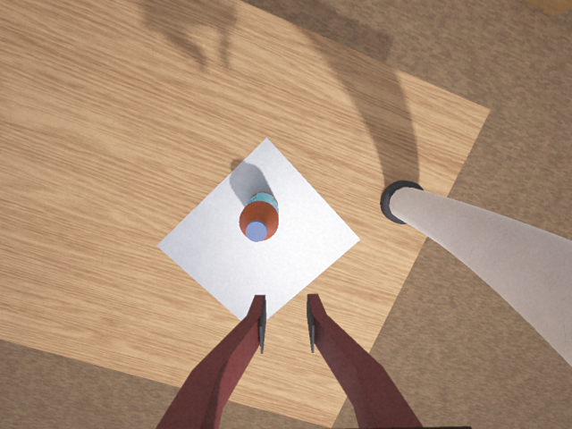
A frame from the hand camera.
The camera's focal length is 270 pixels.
How far from the camera would you say the bottle at pixel (260, 215) is? In inches, please. No need to be exact. Return JSON.
Answer:
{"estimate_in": 16}
How much depth separates the surface at (147, 272) from the surface at (421, 351)? In inches, please. No need to be exact. Return JSON.
Answer:
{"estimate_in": 40}
Please tell me the depth of the surface at (360, 189) as seen from the camera. In inches, please. No need to be exact. Return JSON.
Answer:
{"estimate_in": 22}
Figure out whether the surface at (472, 377) or the surface at (355, 95) is nearer the camera. Return JSON.
Answer:
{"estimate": "surface at (355, 95)"}
Estimate the distance between the camera and the surface at (484, 288). In inches, please. No need to be exact. Return JSON.
Answer:
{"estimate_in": 59}
If I'm looking through this camera, how far away is the surface at (533, 165)? In inches, please. No need to be exact. Return JSON.
Answer:
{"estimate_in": 54}
What's the spatial distance between the surface at (533, 165) and the bottle at pixel (260, 215)? In inches, please. No need to be exact. Return JSON.
Answer:
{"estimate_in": 64}
